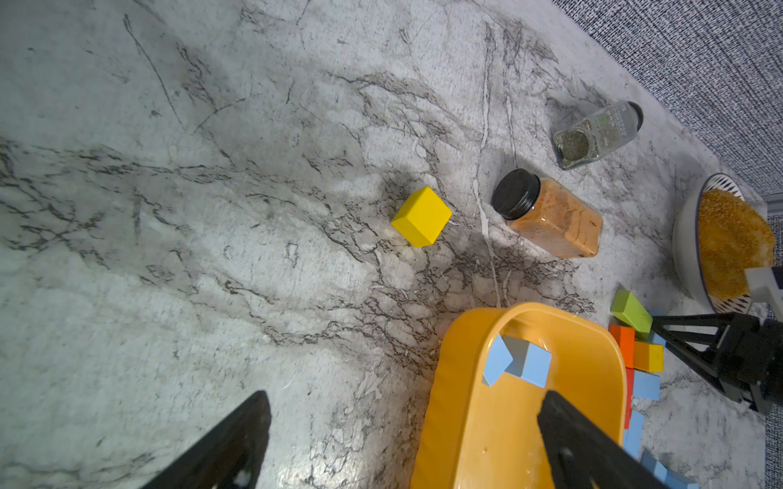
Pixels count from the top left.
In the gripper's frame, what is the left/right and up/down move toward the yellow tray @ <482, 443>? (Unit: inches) 2.8 inches to the right, 6.4 inches down
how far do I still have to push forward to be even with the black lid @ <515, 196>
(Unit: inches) Approx. 6.5 inches
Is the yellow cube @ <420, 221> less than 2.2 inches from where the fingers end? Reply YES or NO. NO
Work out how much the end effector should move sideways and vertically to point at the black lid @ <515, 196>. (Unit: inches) 3.9 inches to the right, 0.8 inches up
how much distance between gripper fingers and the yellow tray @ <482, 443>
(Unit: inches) Approx. 7.7 inches
